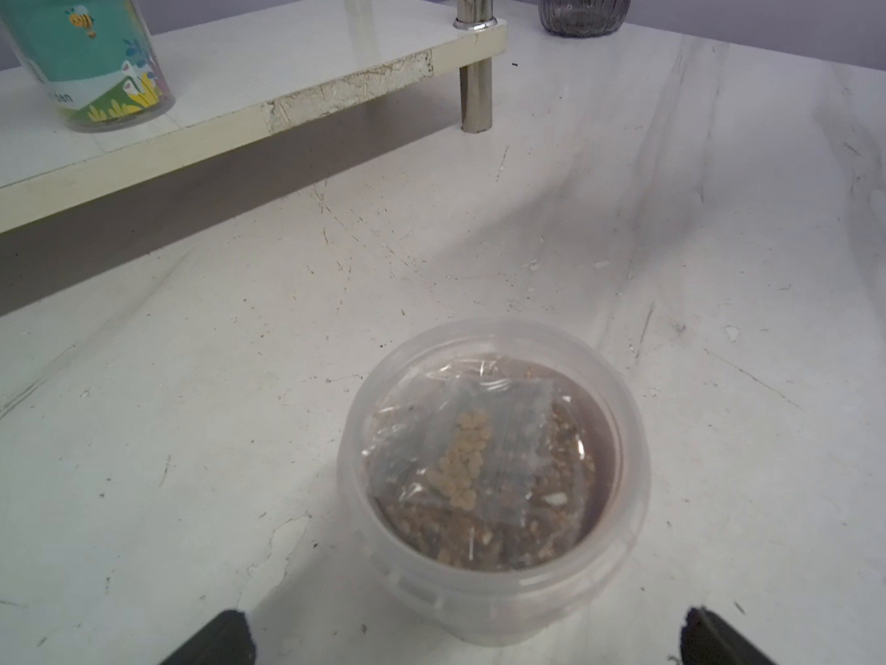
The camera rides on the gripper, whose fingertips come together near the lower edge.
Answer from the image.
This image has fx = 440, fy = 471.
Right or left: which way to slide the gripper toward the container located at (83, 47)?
Going by the photo, left.
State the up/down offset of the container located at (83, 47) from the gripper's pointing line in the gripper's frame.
Estimate: 12.6 cm up.
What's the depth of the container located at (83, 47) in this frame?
The depth is 19.6 cm.
